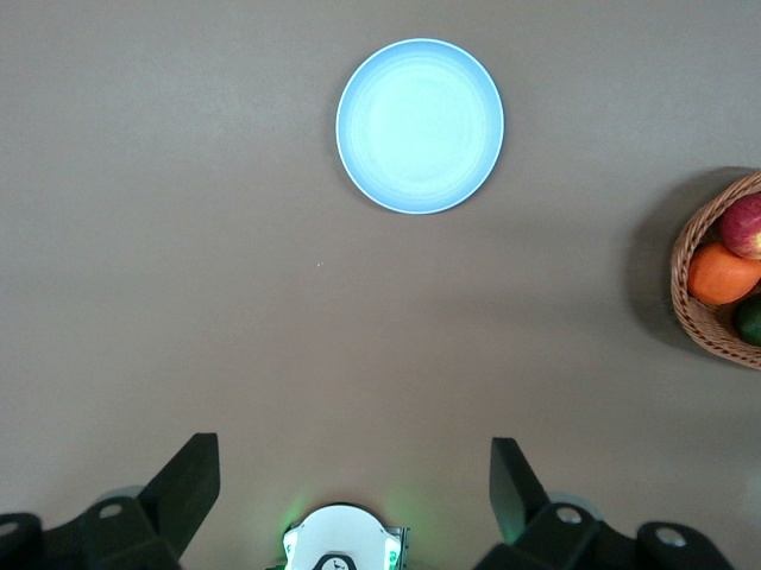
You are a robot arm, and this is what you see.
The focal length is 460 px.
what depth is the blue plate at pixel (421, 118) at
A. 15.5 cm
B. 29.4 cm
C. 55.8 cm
C
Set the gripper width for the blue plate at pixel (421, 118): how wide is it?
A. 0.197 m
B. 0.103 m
A
